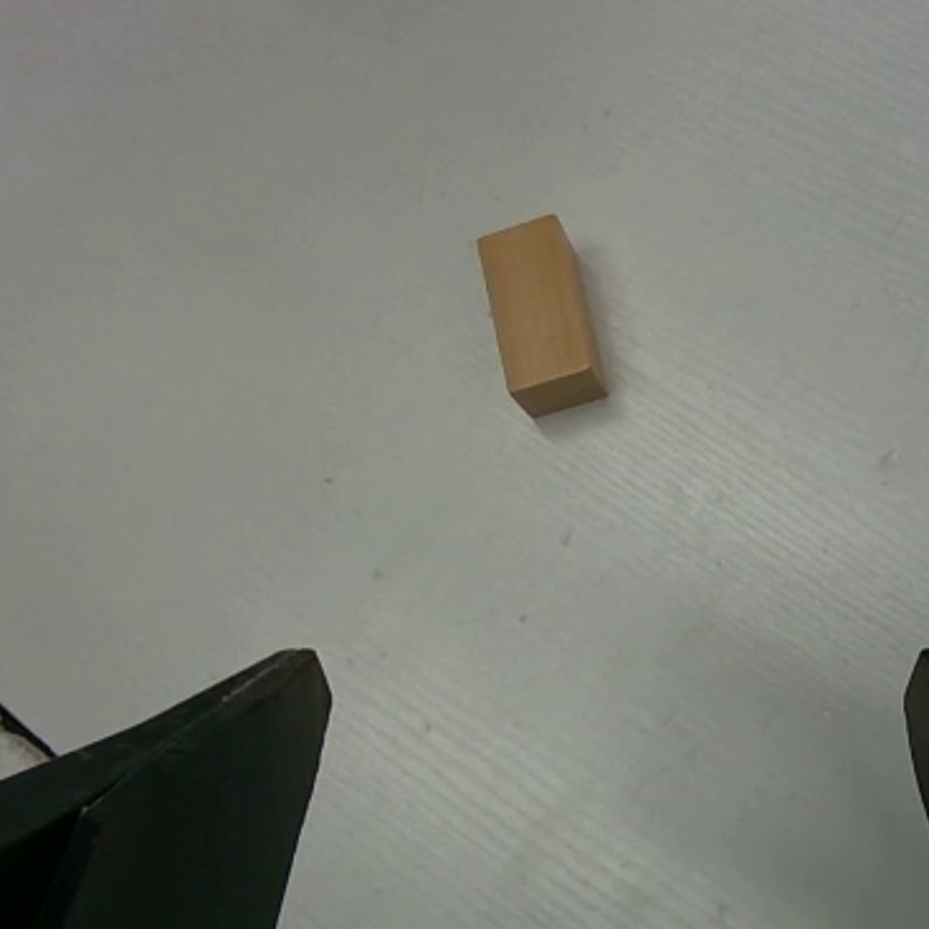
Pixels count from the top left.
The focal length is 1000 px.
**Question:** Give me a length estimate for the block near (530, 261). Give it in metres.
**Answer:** 0.054 metres.

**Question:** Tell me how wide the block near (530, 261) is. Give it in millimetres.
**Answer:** 26 millimetres.

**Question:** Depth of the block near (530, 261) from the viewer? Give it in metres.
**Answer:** 0.284 metres.

